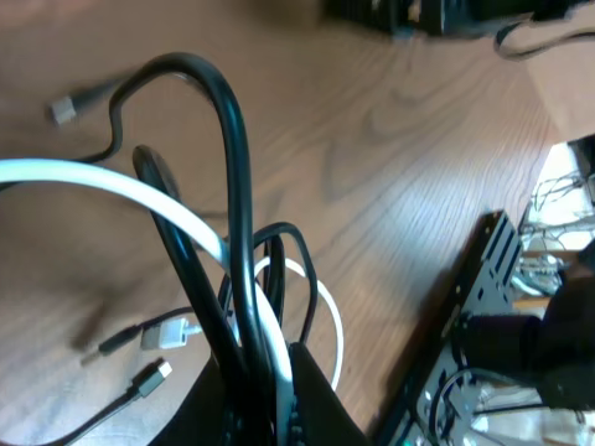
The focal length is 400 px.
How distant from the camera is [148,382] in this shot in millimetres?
232

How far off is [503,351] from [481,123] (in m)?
0.358

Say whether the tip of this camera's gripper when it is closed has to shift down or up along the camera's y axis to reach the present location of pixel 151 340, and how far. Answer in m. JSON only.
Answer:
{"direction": "down", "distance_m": 0.037}

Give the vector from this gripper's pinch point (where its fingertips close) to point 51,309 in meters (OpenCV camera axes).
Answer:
(-0.125, 0.013, 0.113)

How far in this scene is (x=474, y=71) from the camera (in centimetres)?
61.7

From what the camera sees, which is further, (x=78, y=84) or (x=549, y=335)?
(x=549, y=335)

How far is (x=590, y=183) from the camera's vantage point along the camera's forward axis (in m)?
3.721

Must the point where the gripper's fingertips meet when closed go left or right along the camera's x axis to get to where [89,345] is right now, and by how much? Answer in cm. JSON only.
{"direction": "left", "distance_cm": 10.8}

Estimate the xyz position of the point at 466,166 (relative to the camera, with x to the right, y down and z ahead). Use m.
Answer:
(0.217, -0.073, 0.538)

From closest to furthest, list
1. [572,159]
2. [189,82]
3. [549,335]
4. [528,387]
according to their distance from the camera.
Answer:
[189,82]
[549,335]
[528,387]
[572,159]

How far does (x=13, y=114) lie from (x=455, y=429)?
413 mm

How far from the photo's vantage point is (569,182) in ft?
11.588

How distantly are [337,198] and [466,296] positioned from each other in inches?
6.76

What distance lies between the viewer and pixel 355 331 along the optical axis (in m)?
0.351

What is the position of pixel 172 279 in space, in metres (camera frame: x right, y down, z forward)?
(-0.081, 0.037, 0.256)

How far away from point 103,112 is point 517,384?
0.388 metres

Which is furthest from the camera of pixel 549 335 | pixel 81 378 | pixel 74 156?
pixel 549 335

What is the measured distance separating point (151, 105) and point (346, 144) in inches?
7.61

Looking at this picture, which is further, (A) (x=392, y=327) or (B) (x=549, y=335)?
(A) (x=392, y=327)

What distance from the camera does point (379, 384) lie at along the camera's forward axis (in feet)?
1.169

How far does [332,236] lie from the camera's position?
1.172ft

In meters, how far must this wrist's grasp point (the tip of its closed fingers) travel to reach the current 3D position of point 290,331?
0.218

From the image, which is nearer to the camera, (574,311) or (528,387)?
(574,311)

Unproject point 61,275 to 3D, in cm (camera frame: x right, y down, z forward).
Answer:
(-13.2, 2.9, 21.4)

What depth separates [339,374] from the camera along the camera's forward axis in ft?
1.076

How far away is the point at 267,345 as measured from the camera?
0.080 metres

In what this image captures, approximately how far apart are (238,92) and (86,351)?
219 mm
